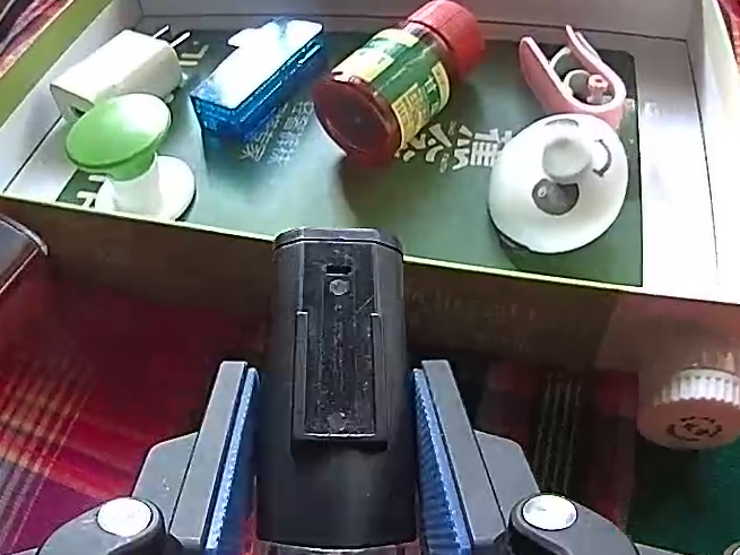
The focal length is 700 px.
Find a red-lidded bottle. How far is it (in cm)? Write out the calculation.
Location: (402, 74)
Edge pixels: (369, 41), (437, 113)
Apparent size = sqrt((437 - 369)^2 + (113 - 41)^2) = 99 px
Physical size: about 3.0 cm
Distance from the camera = focal length * physical size / apparent size = 700 * 3.0 / 99 = 21.2 cm
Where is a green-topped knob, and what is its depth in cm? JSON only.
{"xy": [114, 140], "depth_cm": 19.7}
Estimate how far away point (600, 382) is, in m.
0.159
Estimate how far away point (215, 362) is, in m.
0.181
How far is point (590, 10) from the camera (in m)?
0.242
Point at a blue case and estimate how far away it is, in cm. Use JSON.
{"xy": [233, 105], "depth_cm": 22.6}
